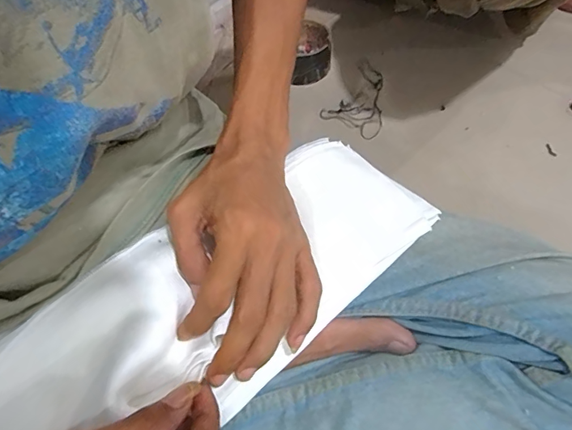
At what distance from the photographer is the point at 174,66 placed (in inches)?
9.89

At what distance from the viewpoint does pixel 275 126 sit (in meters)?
0.316

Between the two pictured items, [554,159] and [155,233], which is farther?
[554,159]

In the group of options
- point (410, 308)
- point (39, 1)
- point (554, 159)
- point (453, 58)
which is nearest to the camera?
point (39, 1)

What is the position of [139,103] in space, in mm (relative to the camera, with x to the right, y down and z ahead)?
(-81, -62, 239)

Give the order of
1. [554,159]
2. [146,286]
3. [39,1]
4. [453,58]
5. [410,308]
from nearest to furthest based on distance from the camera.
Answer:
[39,1], [146,286], [410,308], [554,159], [453,58]

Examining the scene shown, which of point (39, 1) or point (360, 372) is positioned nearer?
point (39, 1)

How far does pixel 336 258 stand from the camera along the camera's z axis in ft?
0.967

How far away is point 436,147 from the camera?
513 mm

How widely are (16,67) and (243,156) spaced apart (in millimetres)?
141

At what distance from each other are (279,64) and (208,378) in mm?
221

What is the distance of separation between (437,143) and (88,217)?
1.302ft

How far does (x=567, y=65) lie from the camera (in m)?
0.583

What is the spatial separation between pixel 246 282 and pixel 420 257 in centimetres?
13.3

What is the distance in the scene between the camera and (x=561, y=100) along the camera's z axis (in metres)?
0.546

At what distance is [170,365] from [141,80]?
0.562ft

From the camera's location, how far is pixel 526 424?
0.906 ft

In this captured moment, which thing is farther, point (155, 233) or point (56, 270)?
point (155, 233)

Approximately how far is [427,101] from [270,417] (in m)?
0.537

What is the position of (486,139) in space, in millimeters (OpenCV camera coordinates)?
(242, -91, 520)

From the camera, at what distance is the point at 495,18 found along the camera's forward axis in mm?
613

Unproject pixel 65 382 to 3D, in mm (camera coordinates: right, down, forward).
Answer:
(-128, 96, 261)

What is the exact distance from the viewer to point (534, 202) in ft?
1.579
